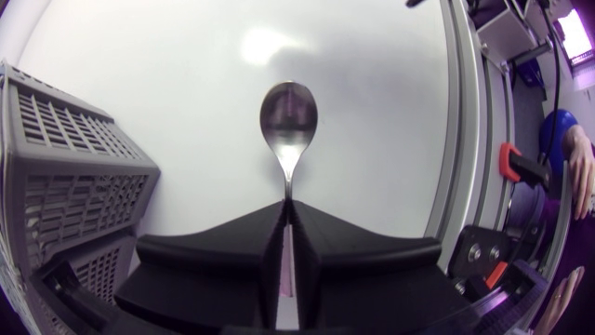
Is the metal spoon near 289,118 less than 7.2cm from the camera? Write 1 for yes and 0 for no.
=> 0
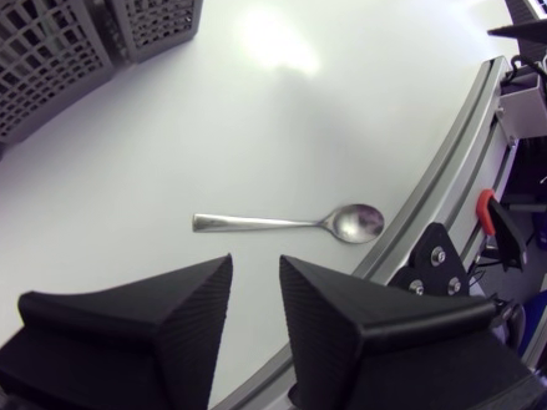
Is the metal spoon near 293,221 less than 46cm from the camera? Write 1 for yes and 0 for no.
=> 1
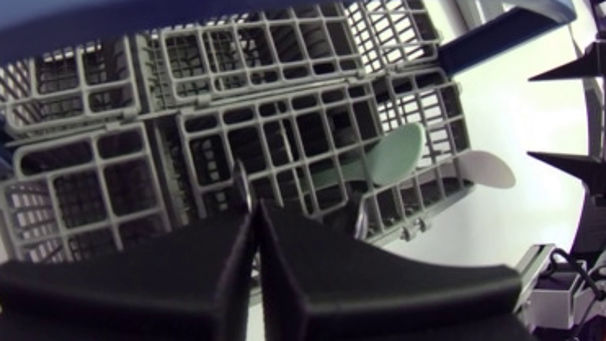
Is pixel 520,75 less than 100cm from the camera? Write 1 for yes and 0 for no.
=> 1
